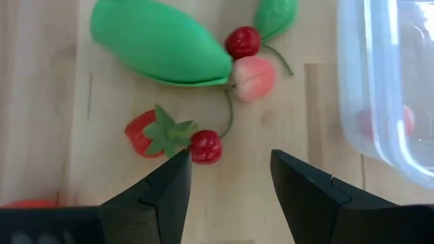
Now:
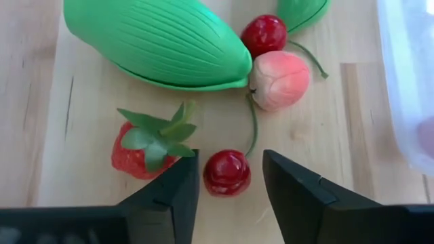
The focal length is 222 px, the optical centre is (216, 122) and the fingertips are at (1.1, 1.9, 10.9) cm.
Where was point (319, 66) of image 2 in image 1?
[287, 66]
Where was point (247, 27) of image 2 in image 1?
[229, 37]
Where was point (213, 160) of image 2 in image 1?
[195, 137]
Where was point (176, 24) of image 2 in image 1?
[175, 37]
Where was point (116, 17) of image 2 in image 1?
[132, 32]
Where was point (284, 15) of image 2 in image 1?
[260, 25]
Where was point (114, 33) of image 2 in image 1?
[129, 43]
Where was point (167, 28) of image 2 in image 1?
[168, 40]
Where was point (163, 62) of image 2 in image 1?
[165, 65]
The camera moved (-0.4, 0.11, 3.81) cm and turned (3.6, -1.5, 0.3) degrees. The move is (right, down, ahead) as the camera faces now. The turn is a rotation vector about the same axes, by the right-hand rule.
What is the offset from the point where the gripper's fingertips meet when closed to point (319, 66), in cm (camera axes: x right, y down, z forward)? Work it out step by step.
Match in image 1: (287, 66)
Lens distortion: small
With the camera's turn undone = (287, 66) rotated by (-3.6, 1.5, -0.3) degrees = (292, 80)
Disparity in x = 292 − 319 = -27 px
Pixels from centre = 292 − 216 = 76 px
Depth = (focal length × move right − pixels from centre × move ahead) ÷ disparity = (222 × (-0.4) − 76 × 3.81) ÷ (-27) = (-88.8 − 289.56) ÷ (-27) = -378.36 ÷ (-27) = 14.0 cm
Right of the camera = (x − centre x) × depth ÷ focal length = (319 − 216) × 14.0 ÷ 222 = 6.5 cm
Down from the camera = (y − centre y) × depth ÷ focal length = (66 − 122) × 14.0 ÷ 222 = -3.5 cm
Offset = (right, down, depth) − fingertips = (6.5, -3.5, 14.0) − (1.1, 1.9, 10.9) = (5.4, -5.4, 3.1) cm
Between the fingers? no
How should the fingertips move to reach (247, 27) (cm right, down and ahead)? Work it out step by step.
Match in image 1: (229, 37)
Lens distortion: small
With the camera's turn undone = (229, 37) rotated by (-3.6, 1.5, -0.3) degrees = (234, 52)
Disparity in y = 52 − 27 = 25 px
Pixels from centre = 52 − 122 = -70 px
Depth = (focal length × move down − pixels from centre × move ahead) ÷ disparity = (222 × 0.11 − (-70) × 3.81) ÷ 25 = (24.42 − (-266.7)) ÷ 25 = 291.12 ÷ 25 = 11.6 cm
Right of the camera = (x − centre x) × depth ÷ focal length = (247 − 216) × 11.6 ÷ 222 = 1.6 cm
Down from the camera = (y − centre y) × depth ÷ focal length = (27 − 122) × 11.6 ÷ 222 = -5.0 cm
Offset = (right, down, depth) − fingertips = (1.6, -5.0, 11.6) − (1.1, 1.9, 10.9) = (0.5, -6.9, 0.7) cm
Between the fingers? no
